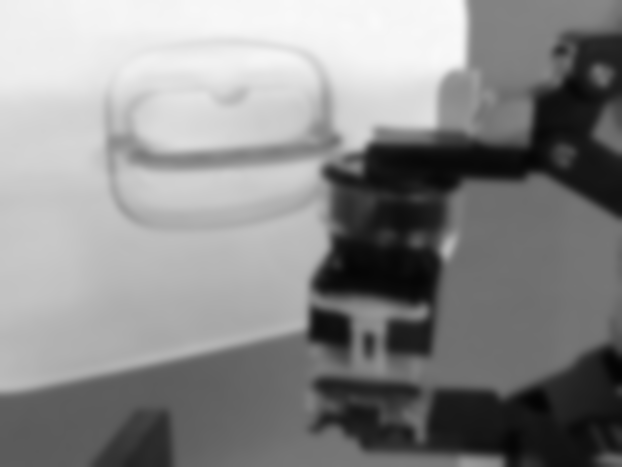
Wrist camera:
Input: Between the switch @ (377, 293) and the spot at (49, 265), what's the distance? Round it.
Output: About 24 cm.
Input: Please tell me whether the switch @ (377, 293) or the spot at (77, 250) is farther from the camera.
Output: The spot at (77, 250).
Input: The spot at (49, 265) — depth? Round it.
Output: About 36 cm.
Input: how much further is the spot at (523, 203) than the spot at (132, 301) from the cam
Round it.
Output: About 32 cm.
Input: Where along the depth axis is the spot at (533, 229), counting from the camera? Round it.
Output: About 72 cm.
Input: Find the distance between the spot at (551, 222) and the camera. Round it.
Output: About 73 cm.
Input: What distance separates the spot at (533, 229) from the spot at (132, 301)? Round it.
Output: About 46 cm.
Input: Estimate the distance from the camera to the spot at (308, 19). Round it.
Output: About 39 cm.
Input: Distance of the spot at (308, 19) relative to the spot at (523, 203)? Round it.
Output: About 39 cm.
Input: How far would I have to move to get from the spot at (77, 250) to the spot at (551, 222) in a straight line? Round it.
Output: About 51 cm.
